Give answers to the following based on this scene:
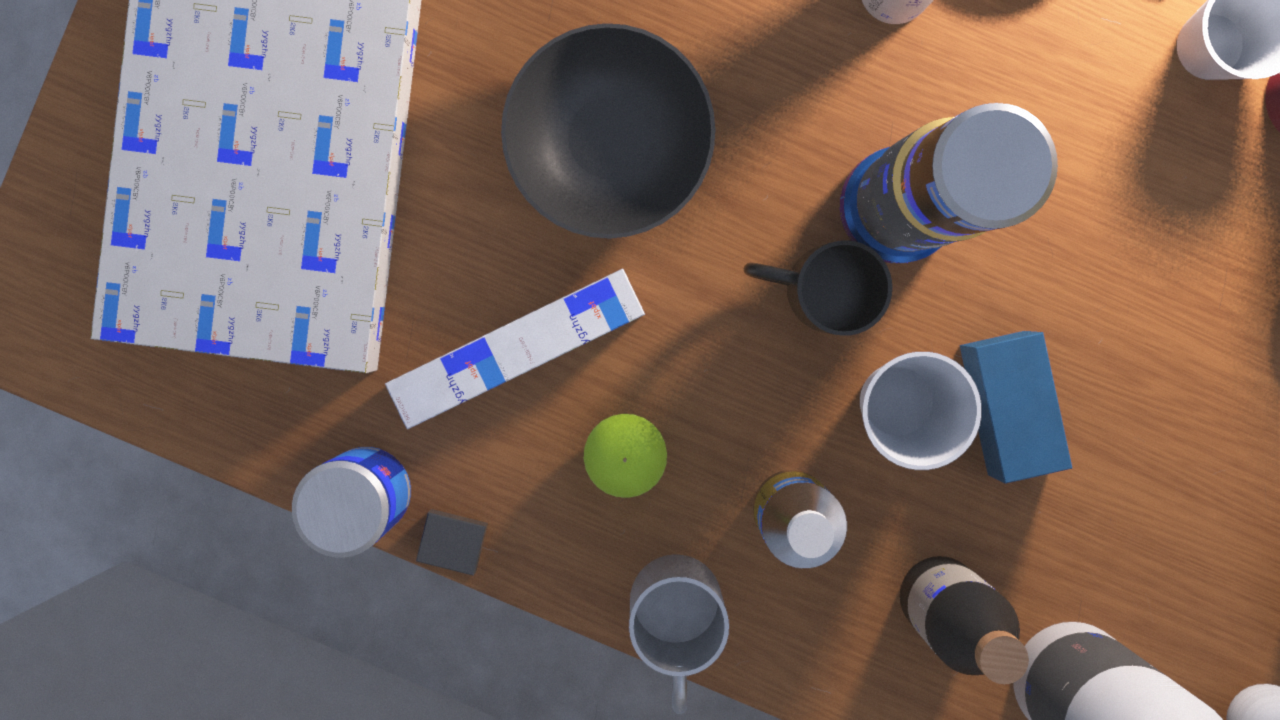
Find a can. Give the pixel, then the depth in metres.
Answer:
(351, 501), 1.170 metres

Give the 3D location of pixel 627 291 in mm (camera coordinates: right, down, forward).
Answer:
(-9, -49, 1242)

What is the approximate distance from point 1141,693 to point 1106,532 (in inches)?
9.44

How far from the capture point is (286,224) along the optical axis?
1.230m

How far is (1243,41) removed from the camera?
4.184ft

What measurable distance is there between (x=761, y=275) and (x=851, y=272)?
98 millimetres

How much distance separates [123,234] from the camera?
123.1cm

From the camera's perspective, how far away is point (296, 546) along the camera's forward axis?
2.235 meters

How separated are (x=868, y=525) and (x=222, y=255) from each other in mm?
513

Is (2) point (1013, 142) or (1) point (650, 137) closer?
(2) point (1013, 142)

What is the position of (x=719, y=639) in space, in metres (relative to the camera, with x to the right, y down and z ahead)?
(0.056, 0.196, 1.208)

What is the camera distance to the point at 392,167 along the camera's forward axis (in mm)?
1240

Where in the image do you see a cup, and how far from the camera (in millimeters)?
[921, 410], 1286 millimeters

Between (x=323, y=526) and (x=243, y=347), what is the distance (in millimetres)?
153

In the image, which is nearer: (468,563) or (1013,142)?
(1013,142)

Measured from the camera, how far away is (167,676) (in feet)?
6.098

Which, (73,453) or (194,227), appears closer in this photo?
(194,227)

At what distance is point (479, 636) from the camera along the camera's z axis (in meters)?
2.240

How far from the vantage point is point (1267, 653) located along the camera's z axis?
1.297m
